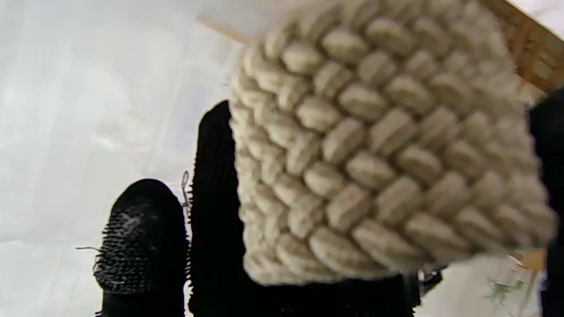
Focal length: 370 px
From the look of it, the surface at x=29, y=284 is 494 mm from the camera.
The surface at x=54, y=3 lies at roughly 444 mm from the camera.
The distance from the camera to the surface at x=19, y=102 is 450 mm.
